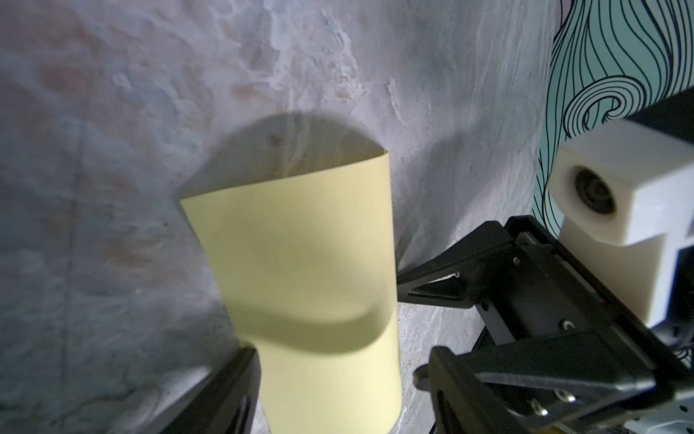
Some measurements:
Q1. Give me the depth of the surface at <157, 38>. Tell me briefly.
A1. Roughly 2.6 inches.

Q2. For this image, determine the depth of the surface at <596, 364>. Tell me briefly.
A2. Somewhere near 4.2 inches.

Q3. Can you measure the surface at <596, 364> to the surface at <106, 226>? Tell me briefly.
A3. approx 7.5 inches

